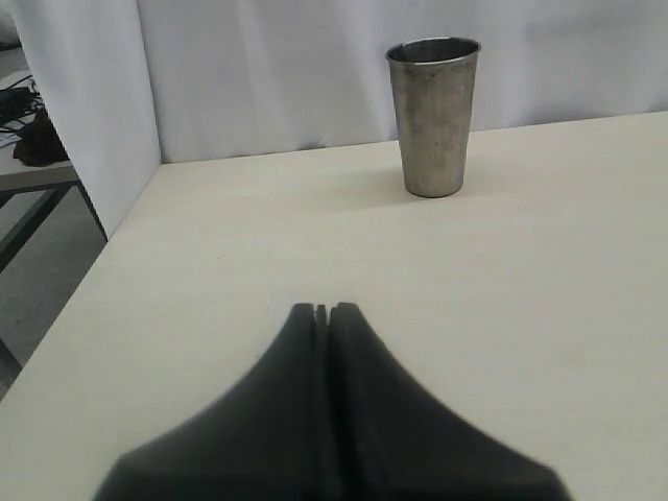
### How far is pixel <473, 176> from where the picture was taken (centimeters)? Answer in JSON.
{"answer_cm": 57.8}

### How far is pixel <63, 88> from where the picture was taken (centimeters)? Answer in JSON.
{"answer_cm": 48.1}

### How far is pixel <504, 263> from where the picture was taken (centimeters)? Answer in JSON.
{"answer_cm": 43.9}

### How far is pixel <511, 30> from where the picture was taken (centimeters)? Answer in JSON.
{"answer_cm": 62.3}

### How far is pixel <635, 26> from where the picture was taken (centimeters)? Answer in JSON.
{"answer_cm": 61.6}

### How far is pixel <482, 236> from where the picture was taken (centimeters)? Answer in JSON.
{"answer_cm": 47.7}

### How far away does pixel <444, 162> sit from the point where this was shot (centimeters)? Answer in JSON.
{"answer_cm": 52.3}

### If I drew a straight line from pixel <635, 26> to pixel <504, 263>, how long would it be (centimeters)? Answer in JSON.
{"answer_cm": 38.6}

